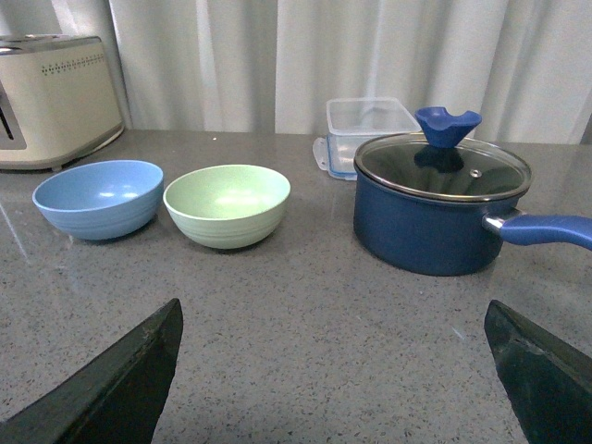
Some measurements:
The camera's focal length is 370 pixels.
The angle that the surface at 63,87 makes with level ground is 87 degrees.
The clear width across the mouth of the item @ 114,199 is 4.9in.
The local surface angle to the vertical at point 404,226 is 5 degrees.
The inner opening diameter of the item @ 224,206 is 4.8in.
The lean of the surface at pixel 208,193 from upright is 22 degrees.
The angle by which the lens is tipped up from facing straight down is 60 degrees.
